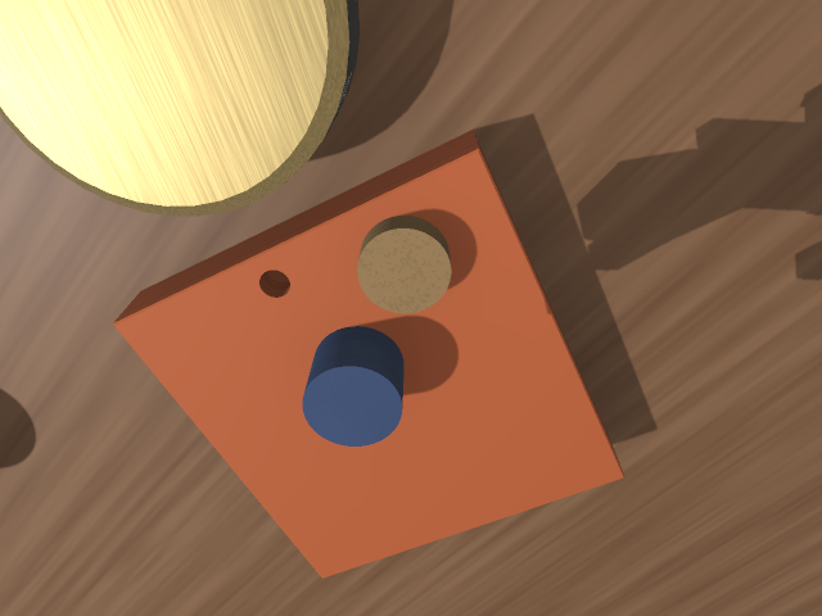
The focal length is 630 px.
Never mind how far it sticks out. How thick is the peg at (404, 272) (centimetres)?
2.4

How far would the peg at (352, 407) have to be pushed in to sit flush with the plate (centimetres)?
2.1

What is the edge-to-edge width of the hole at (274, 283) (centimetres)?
0.9

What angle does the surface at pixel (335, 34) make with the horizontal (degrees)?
45

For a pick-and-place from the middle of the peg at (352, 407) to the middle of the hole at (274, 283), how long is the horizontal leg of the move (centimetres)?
3.5

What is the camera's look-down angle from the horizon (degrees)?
62

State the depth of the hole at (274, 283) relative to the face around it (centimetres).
1.0

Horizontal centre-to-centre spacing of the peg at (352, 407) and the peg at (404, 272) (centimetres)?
3.8

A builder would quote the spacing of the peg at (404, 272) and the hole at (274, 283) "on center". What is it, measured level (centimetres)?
3.7

